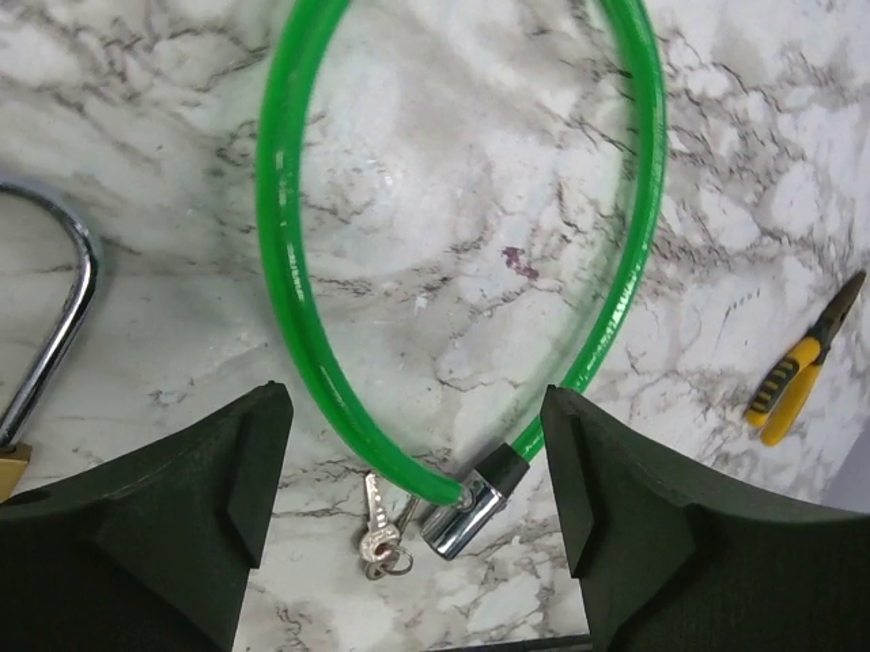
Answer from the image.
**Question:** If the padlock at (14,451) were moved to the opposite side of the gripper, would it then be to the left of the gripper from the camera's view?
**Answer:** no

**Question:** When packing items in order from the camera's right side to its left side, would the gripper be packed before the padlock at (14,451)?
**Answer:** yes

**Question:** Raising the minimum range of a depth filter until one of the padlock at (14,451) or the thin silvery metal key at (375,544) is dropped, which goes first?
**Answer:** the padlock

**Question:** To make 'the thin silvery metal key at (375,544) is ___ the camera than the padlock at (14,451)' true, which would you put in the blank, farther from or closer to?
**Answer:** farther from

